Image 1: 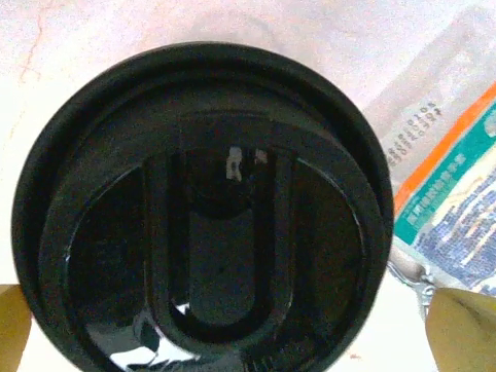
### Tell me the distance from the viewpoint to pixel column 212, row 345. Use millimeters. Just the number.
93

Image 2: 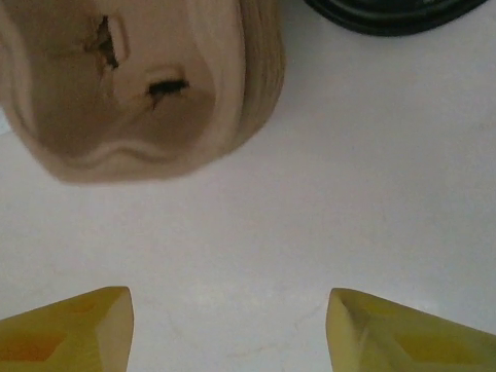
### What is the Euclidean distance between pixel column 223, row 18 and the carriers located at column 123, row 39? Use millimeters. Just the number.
72

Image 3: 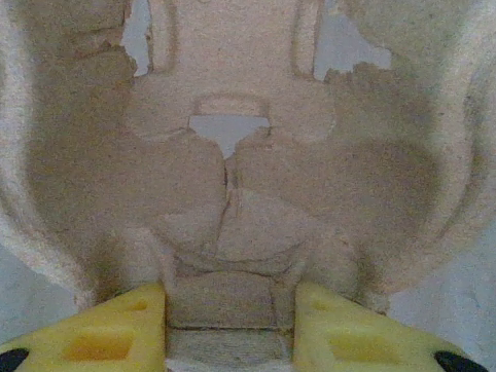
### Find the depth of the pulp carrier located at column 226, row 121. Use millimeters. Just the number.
109

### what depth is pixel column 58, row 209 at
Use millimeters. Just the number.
81

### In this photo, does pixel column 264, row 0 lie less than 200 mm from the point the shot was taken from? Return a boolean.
True

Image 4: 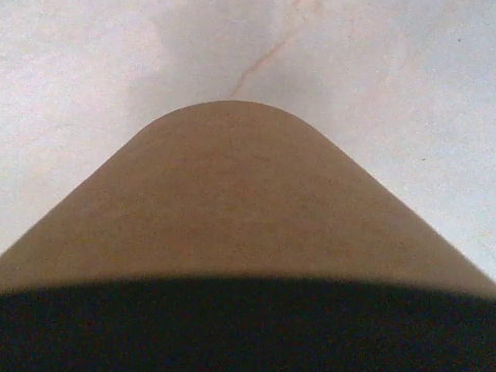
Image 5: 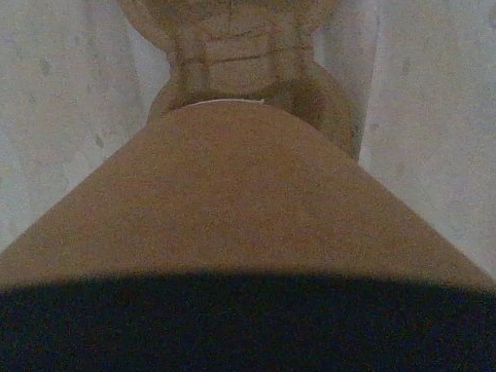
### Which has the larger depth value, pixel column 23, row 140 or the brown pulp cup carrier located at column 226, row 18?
pixel column 23, row 140

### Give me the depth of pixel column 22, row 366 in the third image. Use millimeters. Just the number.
59

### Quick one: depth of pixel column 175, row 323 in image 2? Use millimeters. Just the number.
272

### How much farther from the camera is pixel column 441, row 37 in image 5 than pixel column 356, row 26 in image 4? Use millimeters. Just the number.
91

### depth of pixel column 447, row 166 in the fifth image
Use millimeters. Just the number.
270

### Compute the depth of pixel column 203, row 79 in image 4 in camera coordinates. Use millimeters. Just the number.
148

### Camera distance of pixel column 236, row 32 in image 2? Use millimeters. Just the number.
114

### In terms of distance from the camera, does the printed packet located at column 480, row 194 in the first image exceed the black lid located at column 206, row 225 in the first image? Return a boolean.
True

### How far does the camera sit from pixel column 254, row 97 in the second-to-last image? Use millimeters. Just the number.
152

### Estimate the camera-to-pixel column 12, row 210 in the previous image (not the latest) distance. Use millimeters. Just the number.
166

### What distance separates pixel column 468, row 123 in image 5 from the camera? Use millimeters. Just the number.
258

